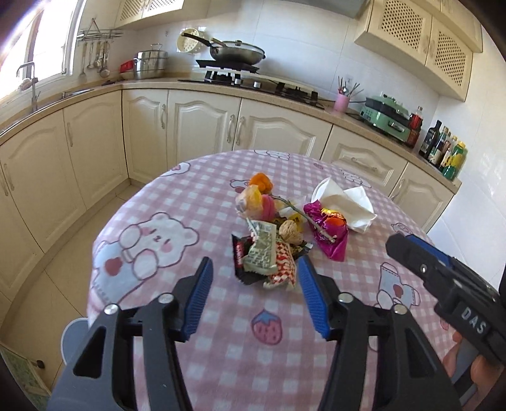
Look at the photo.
To grab the magenta foil wrapper, should the gripper move toward the left or right side of the image?
1. left
2. right
2.

Which side should I shove the magenta foil wrapper from, right or left, so it slides out of the frame across the more distant side edge?
1. left
2. right
2.

